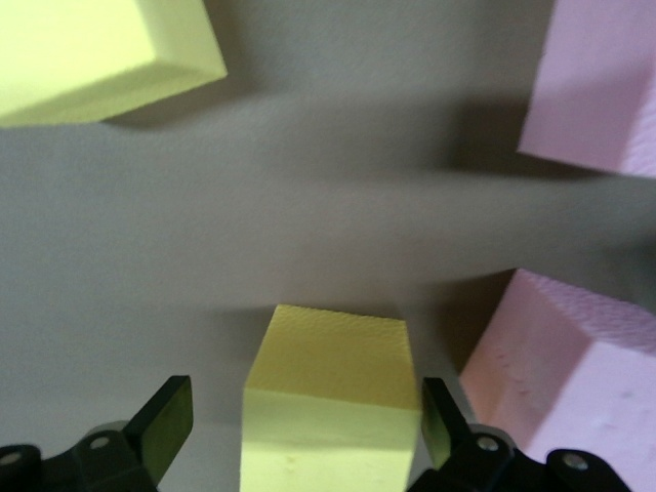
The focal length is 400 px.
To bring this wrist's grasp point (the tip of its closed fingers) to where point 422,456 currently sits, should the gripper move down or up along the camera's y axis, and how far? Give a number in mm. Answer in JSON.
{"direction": "down", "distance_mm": 50}

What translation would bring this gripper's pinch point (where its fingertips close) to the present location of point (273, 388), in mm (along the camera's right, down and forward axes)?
(-9, -16, -31)

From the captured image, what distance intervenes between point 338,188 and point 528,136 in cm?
7.7

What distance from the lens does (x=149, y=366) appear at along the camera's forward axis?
203 millimetres

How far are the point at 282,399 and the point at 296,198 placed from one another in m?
0.08

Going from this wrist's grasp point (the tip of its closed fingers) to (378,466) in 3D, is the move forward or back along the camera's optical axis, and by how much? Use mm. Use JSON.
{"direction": "back", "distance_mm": 28}

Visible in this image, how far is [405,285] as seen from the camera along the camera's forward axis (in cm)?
18.2

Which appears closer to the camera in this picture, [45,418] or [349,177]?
[349,177]

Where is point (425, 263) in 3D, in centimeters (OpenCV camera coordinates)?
(4.2, 0.6, 17.7)

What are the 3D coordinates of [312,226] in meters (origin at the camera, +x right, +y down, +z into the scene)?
(-0.008, -0.011, 0.174)

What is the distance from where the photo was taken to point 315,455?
137 millimetres

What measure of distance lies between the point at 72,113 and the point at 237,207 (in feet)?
0.22

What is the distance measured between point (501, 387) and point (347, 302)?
73 mm

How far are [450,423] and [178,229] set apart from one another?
0.13m

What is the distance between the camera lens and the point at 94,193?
0.17m

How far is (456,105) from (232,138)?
9.1cm

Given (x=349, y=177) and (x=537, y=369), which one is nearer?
(x=537, y=369)

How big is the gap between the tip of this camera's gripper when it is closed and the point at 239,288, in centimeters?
5.9

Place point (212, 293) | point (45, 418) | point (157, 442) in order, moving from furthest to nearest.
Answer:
point (45, 418), point (212, 293), point (157, 442)

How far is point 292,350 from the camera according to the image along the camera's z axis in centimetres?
15.6

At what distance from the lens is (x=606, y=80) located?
11.1 cm

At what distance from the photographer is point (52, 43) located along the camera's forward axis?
0.10 metres

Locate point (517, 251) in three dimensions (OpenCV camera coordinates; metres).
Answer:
(0.082, 0.001, 0.174)

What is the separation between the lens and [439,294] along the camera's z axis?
0.598 feet

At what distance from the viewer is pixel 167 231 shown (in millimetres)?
178

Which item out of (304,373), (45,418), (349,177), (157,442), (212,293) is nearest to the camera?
(157,442)

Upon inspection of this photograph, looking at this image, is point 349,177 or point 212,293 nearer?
point 349,177
